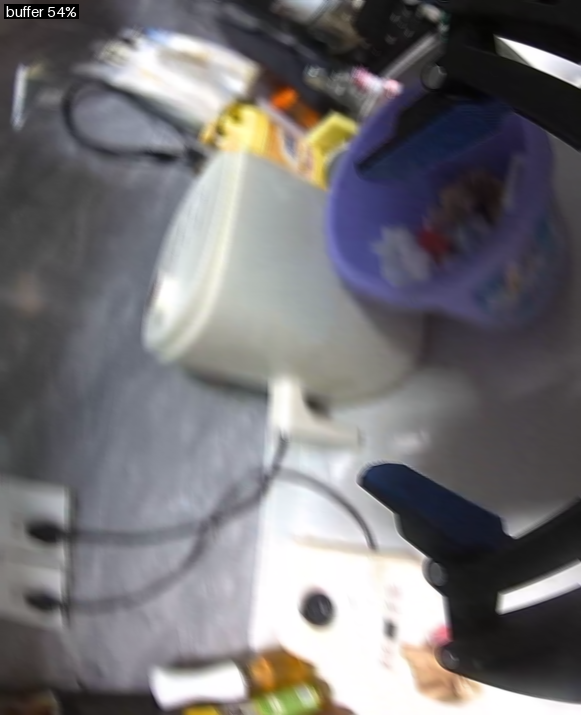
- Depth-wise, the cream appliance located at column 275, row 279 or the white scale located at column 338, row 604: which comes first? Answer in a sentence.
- The cream appliance is the nearer one.
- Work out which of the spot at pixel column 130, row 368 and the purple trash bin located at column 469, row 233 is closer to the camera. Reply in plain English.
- Going with the purple trash bin located at column 469, row 233.
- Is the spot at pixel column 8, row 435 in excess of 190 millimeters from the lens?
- yes
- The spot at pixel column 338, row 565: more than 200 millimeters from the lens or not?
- yes
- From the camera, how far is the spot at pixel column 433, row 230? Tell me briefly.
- Estimated at 271 millimeters.
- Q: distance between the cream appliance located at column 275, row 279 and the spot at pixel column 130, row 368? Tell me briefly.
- ~237 millimeters
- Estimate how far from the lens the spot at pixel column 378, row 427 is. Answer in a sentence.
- It's 399 millimeters away.
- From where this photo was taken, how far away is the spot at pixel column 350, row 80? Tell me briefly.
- 437 millimeters.
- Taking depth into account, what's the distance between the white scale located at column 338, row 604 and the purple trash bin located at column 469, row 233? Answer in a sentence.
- That's roughly 406 millimeters.
